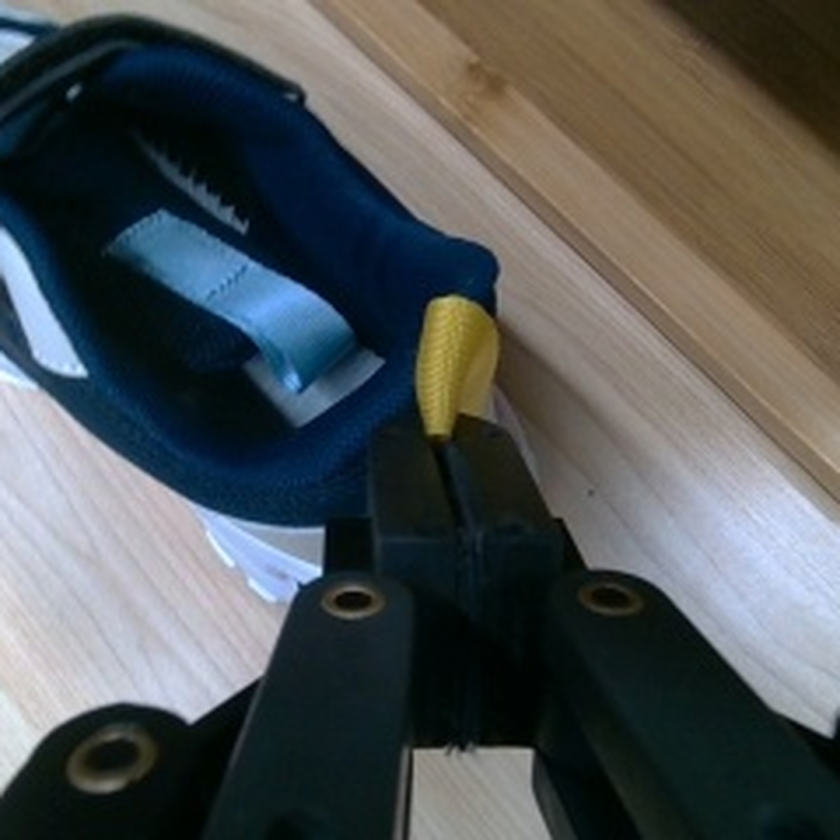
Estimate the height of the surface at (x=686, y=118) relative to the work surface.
Roughly 0 mm
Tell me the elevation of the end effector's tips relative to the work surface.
Roughly 96 mm
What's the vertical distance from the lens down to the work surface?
Roughly 207 mm
